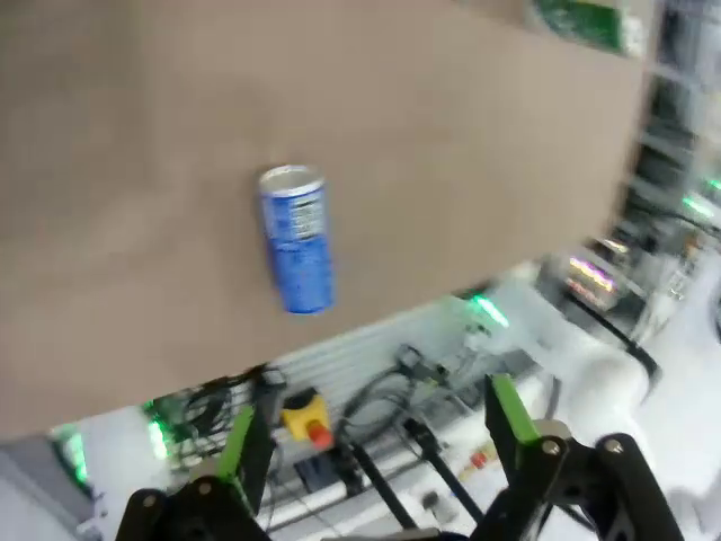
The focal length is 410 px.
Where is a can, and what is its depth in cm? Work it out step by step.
Position in the image: (291, 188)
Edges: (267, 243), (328, 235)
Size in the image = √((328 - 267)² + (243 - 235)²) = 62 px
Actual size ≈ 5.1 cm
Distance = focal length · actual size / size in the image = 410 · 5.1 / 62 = 33.7 cm
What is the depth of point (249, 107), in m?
0.274
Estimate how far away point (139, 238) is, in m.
0.276
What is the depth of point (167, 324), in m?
0.334
